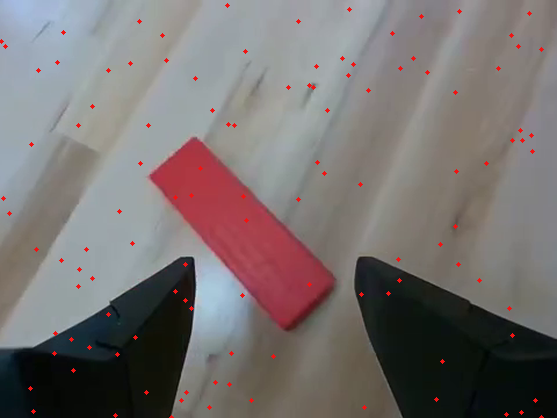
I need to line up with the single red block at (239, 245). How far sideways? Probably 0.4 in to the left.
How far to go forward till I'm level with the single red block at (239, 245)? 1.8 in.
